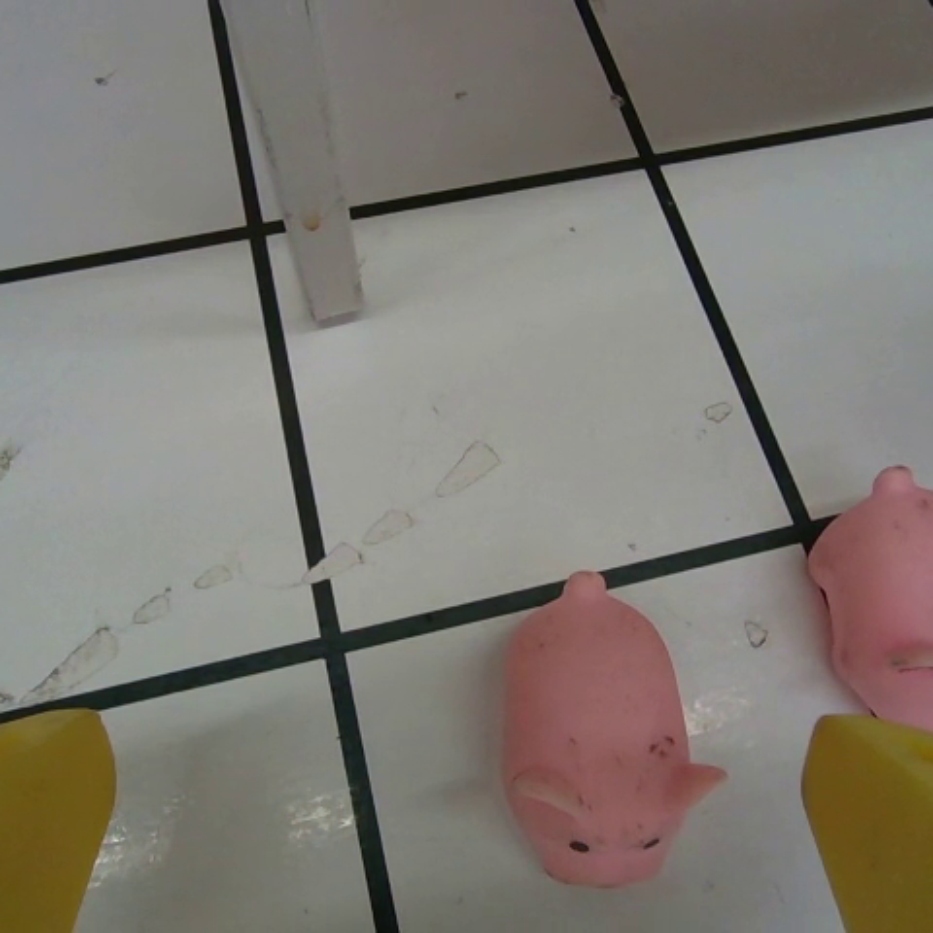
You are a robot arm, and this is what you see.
> how far is the loose pig away from the gripper tips
Measure in cm. Answer in JSON.
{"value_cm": 3.5}
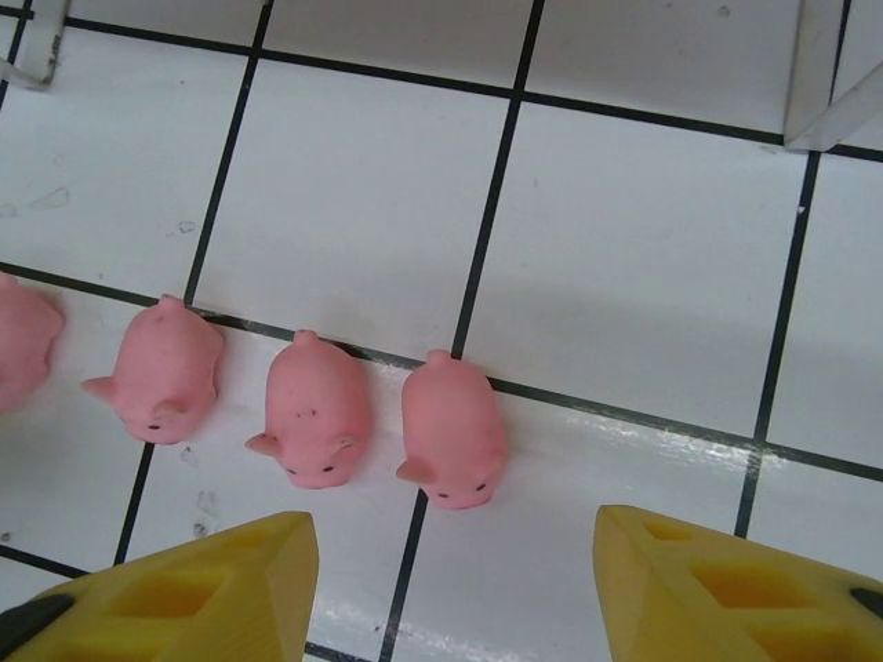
> how far is the pig away from the gripper tips
Measure in cm. Answer in JSON.
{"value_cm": 6.5}
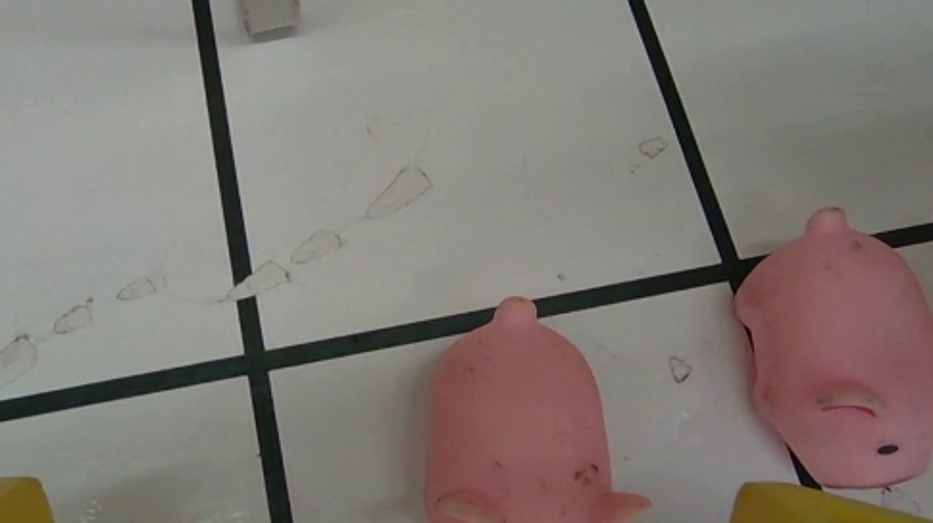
> how far is the pig away from the gripper tips
Measure in cm. Answer in JSON.
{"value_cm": 3.2}
